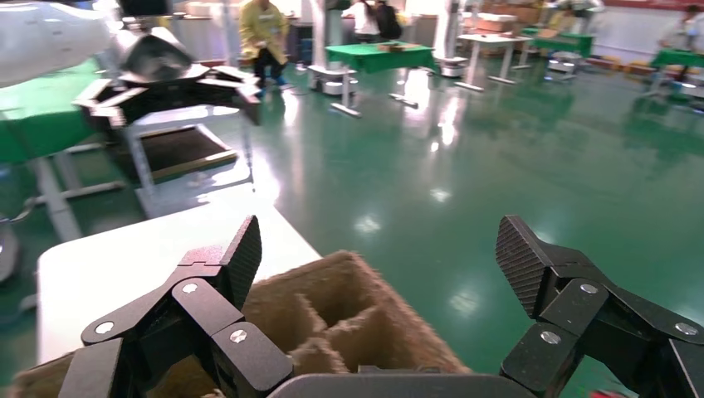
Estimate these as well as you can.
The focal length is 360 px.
Which is closer to where the photo was taken from, the surface at (68, 77) or the surface at (177, 249)?
(1) the surface at (68, 77)
(2) the surface at (177, 249)
2
What's the spatial distance between the surface at (177, 249) and the surface at (606, 249)?
(1) 138 centimeters
(2) 79 centimeters
(3) 424 centimeters
(4) 242 centimeters
4
How much distance separates the camera from the surface at (606, 249)?
(1) 116 centimeters
(2) 224 centimeters
(3) 60 centimeters
(4) 434 centimeters
2
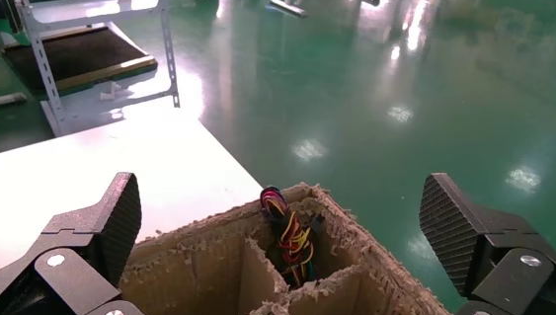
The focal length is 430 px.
Which is closer to where the photo was taken from, the surface at (146, 26) or the surface at (276, 229)?
(1) the surface at (146, 26)
(2) the surface at (276, 229)
2
What's the spatial distance between the surface at (15, 106) and the surface at (414, 68)?
(1) 255 centimeters
(2) 165 centimeters
1
How much distance separates the camera from the surface at (525, 123)?
(1) 1462 centimeters
(2) 457 centimeters
(3) 817 centimeters
(4) 255 centimeters
4
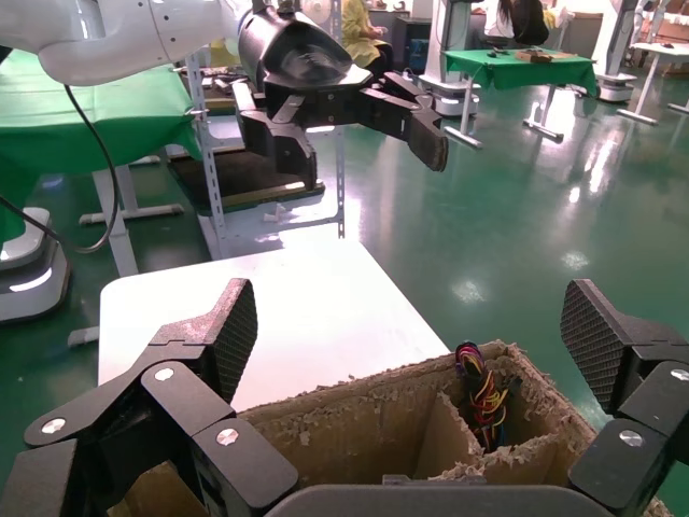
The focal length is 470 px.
Which is closer to where the photo was taken from, the surface at (0, 247) or the surface at (518, 463)?
(1) the surface at (518, 463)
(2) the surface at (0, 247)
1
What's the spatial distance between the surface at (144, 240) and the surface at (399, 229)?
(1) 134 centimeters
(2) 43 centimeters
(3) 63 centimeters
(4) 92 centimeters
1
How much distance separates the camera from the surface at (309, 334)?
(1) 248 centimeters
(2) 150 centimeters
(3) 91 centimeters
3
